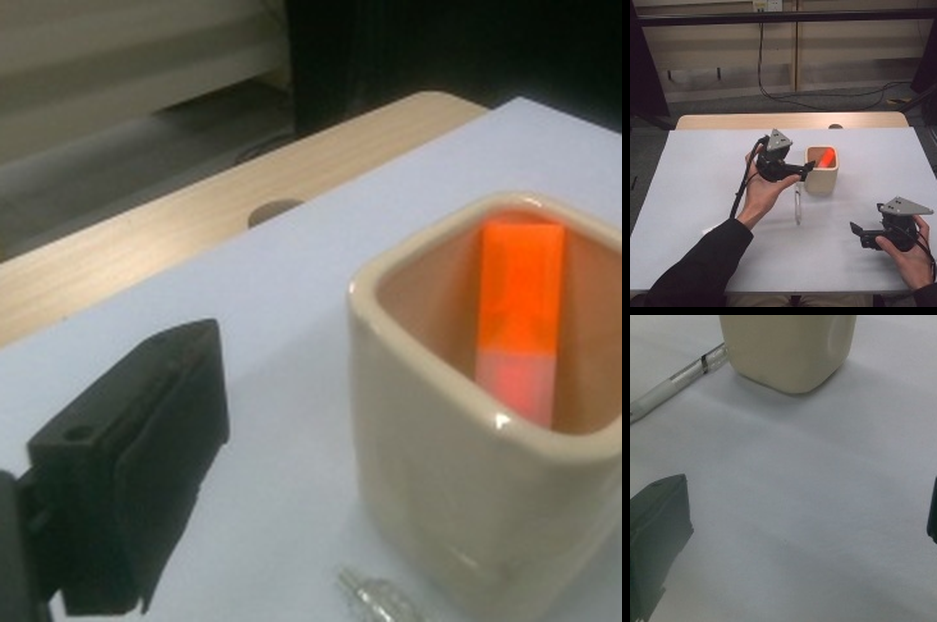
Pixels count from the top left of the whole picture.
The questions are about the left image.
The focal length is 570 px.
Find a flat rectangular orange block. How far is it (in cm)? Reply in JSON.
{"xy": [518, 314], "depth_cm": 17.7}
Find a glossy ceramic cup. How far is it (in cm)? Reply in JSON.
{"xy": [518, 432], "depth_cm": 11.6}
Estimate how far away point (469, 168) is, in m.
0.408
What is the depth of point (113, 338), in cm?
27.7
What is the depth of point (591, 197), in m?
0.384
